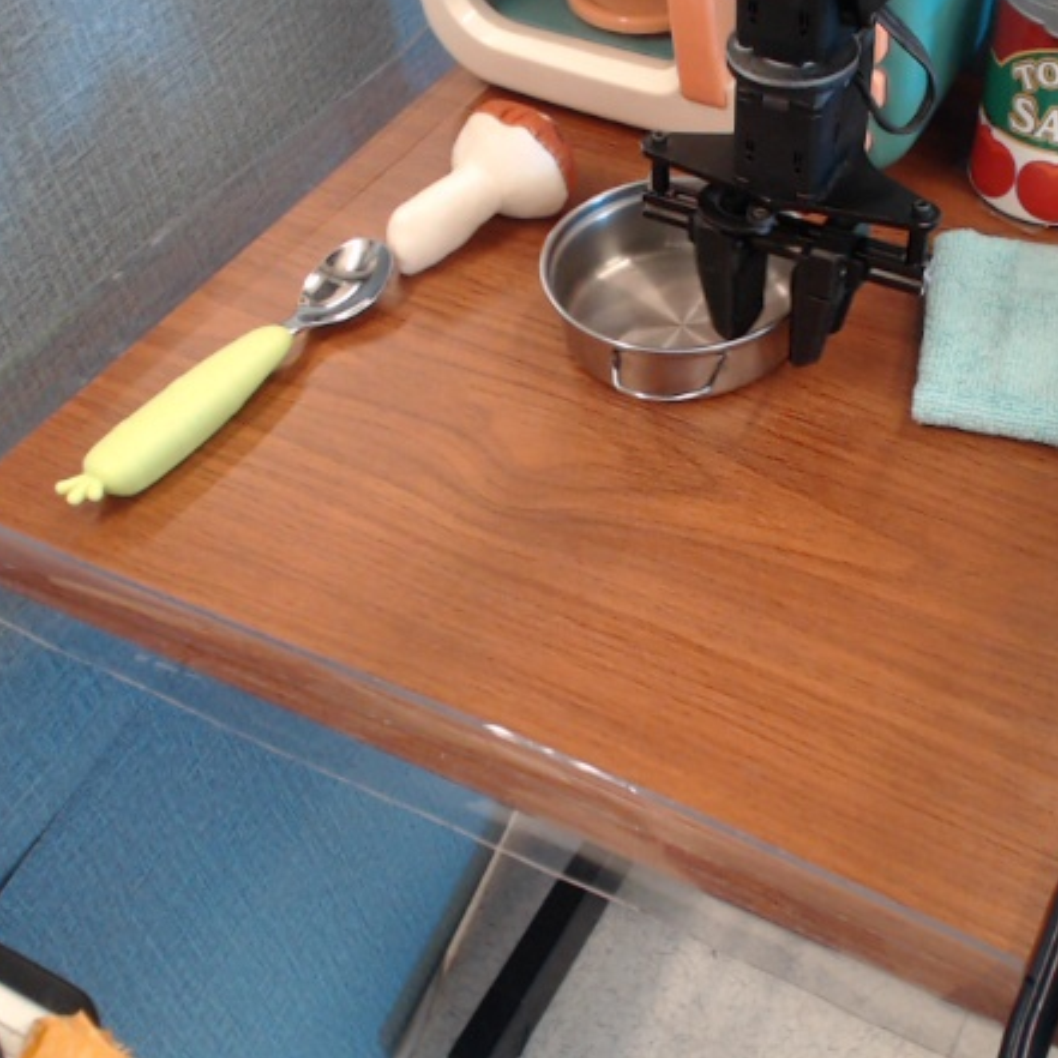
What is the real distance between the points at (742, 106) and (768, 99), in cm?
1.0
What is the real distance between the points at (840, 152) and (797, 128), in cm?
2.9
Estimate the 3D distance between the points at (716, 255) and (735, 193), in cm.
2.2
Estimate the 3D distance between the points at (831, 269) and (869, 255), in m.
0.014
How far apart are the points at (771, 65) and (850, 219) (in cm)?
6.2
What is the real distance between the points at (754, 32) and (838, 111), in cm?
4.0
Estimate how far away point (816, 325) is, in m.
0.489
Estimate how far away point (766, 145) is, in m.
0.454
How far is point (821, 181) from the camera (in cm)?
46.1
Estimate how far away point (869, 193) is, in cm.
46.5
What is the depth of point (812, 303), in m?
0.483
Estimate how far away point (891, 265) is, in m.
0.470
